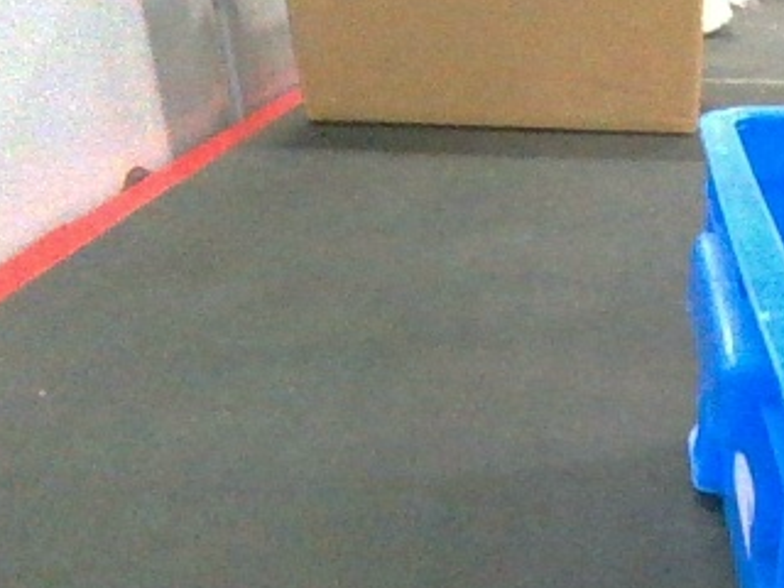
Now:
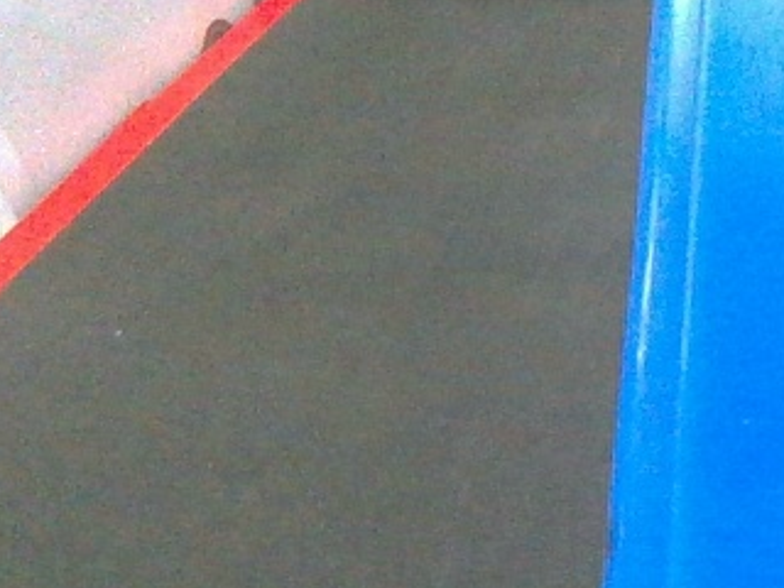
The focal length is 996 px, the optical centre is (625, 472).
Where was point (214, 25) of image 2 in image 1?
[134, 171]
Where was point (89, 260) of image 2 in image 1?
[5, 339]
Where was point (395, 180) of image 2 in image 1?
[326, 281]
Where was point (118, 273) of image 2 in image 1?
[38, 348]
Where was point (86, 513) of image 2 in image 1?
[7, 536]
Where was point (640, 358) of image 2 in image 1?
moved
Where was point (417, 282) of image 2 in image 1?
[357, 353]
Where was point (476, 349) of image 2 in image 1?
[423, 400]
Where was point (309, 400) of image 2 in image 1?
[253, 441]
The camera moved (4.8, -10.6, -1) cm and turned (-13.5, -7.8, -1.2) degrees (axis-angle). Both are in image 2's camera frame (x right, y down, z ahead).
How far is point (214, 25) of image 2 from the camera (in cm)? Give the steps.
Same point in image 1: (134, 171)
Lens distortion: small
With the camera's turn undone = (134, 171) rotated by (13.5, 7.8, 1.2) degrees = (261, -93)
Parallax in y = -93 - 25 = -118 px
Pixels from centre = -93 - 472 = -565 px
Depth = (focal length * move down - pixels from centre * move ahead) / parallax = (996 * (-10.6) - (-565) * (-1)) / (-118) = (-10557.6 - 565) / (-118) = -11122.6 / (-118) = 94.3 cm
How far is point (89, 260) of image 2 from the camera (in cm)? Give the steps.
Same point in image 1: (5, 339)
Lens distortion: small
With the camera's turn undone = (5, 339) rotated by (13.5, 7.8, 1.2) degrees = (154, 95)
Parallax in y = 95 - 260 = -165 px
Pixels from centre = 95 - 472 = -377 px
Depth = (focal length * move down - pixels from centre * move ahead) / parallax = (996 * (-10.6) - (-377) * (-1)) / (-165) = (-10557.6 - 377) / (-165) = -10934.6 / (-165) = 66.3 cm
